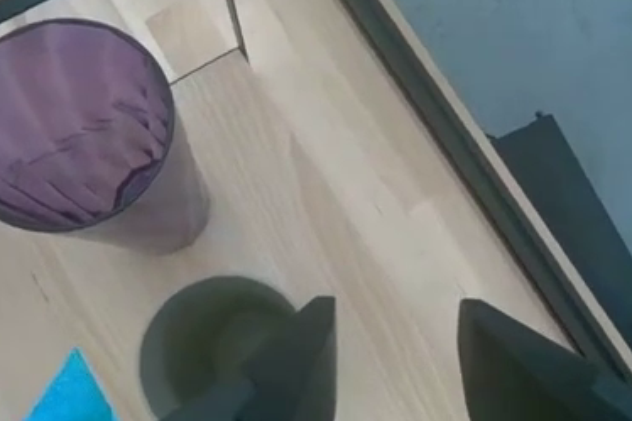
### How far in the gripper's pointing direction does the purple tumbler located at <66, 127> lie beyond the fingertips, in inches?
Approximately 7.2 inches

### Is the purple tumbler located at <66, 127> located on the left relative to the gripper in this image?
Yes

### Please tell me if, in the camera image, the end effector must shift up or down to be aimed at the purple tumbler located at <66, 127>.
Up

